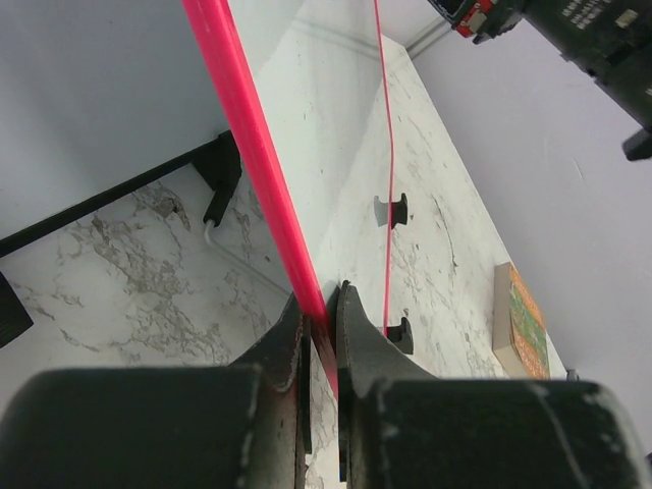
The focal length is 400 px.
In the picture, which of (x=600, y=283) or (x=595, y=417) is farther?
(x=600, y=283)

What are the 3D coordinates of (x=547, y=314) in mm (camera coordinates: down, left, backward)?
(139, -436, -802)

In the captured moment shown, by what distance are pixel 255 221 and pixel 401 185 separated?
267mm

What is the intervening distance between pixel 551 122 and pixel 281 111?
2.519 feet

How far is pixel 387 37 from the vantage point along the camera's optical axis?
729 millimetres

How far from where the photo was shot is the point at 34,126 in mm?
165

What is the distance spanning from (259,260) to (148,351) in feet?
0.313

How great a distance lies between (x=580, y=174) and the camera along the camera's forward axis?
2.361ft

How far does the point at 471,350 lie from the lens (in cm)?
45.9

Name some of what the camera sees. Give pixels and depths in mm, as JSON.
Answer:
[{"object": "whiteboard", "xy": [240, 124], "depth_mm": 83}]

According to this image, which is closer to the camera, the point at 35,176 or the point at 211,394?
the point at 211,394

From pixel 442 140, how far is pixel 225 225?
1.871ft

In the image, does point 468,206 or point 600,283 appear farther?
point 600,283

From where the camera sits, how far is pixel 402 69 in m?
0.712

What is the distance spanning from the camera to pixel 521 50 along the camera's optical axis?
72.3 cm

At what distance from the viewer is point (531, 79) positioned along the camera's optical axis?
2.379 feet

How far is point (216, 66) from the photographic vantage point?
7.6 cm

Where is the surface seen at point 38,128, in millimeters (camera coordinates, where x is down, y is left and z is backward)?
(-49, 123, -166)
